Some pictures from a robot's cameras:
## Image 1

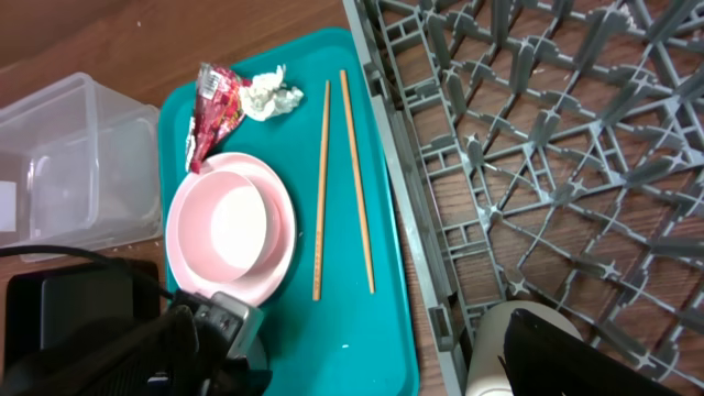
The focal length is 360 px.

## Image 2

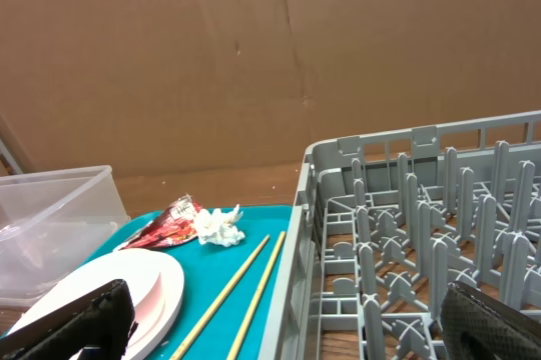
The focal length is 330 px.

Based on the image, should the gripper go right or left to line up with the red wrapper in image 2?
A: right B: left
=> B
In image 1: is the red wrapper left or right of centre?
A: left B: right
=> A
